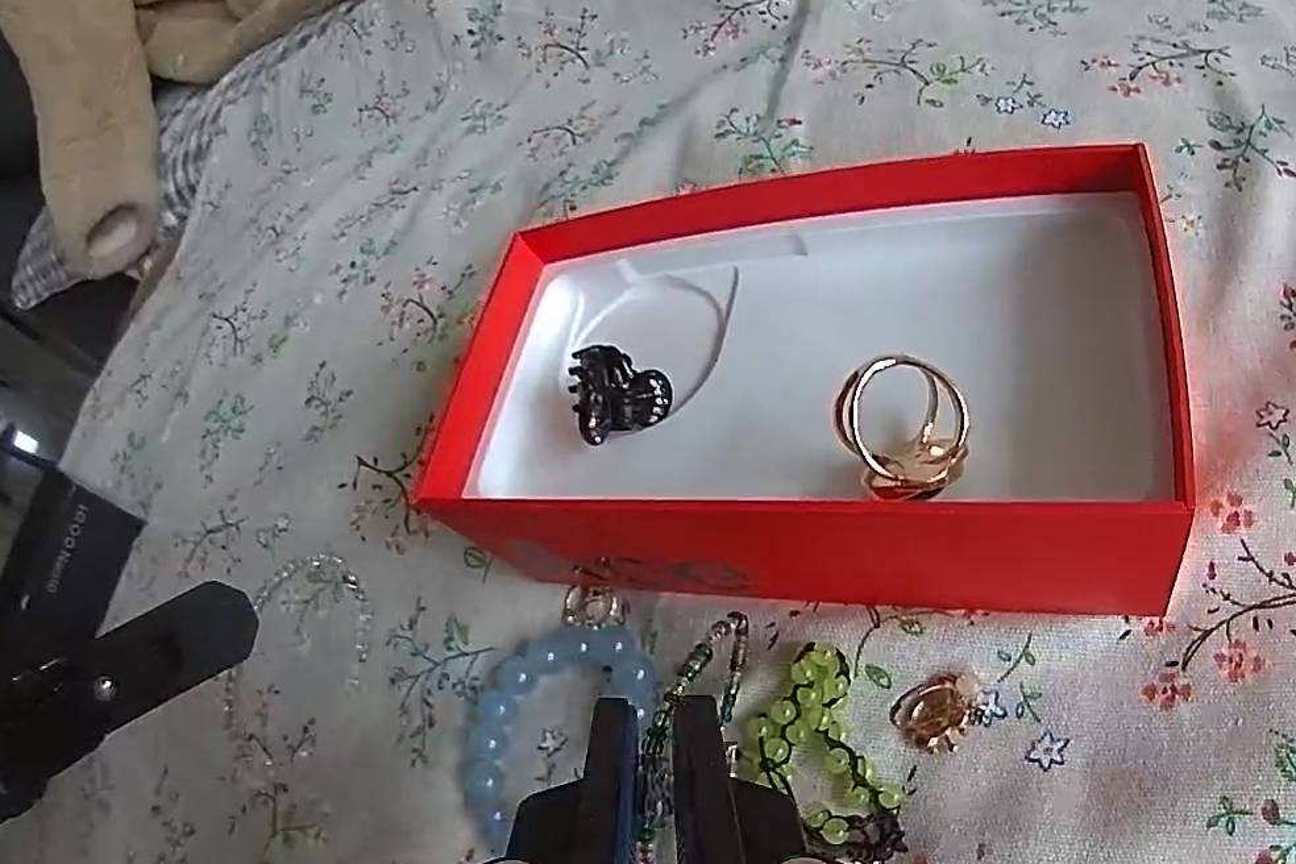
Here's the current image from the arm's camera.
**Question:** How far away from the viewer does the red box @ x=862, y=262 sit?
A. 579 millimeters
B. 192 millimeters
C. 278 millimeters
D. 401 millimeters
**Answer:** B. 192 millimeters

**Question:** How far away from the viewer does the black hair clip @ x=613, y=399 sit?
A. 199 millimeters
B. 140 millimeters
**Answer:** A. 199 millimeters

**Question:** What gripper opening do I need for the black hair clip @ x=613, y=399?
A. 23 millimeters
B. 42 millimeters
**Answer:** A. 23 millimeters

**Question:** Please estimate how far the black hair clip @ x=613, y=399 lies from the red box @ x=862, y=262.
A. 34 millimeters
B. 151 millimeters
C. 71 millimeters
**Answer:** C. 71 millimeters

